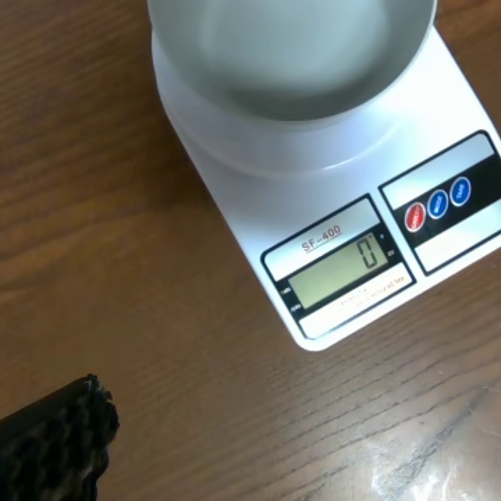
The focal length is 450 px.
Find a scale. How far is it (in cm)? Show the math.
Pixel: (370, 199)
Opposite edges: (217, 205), (458, 70)
Size in pixels = √((458 − 217)² + (205 − 70)²) = 276 px
Physical size ≈ 15.1 cm
Distance from the camera = focal length × physical size / size in pixels = 450 × 15.1 / 276 = 24.6 cm
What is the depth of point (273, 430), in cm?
25.6
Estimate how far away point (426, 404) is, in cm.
25.8
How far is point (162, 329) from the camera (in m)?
0.258
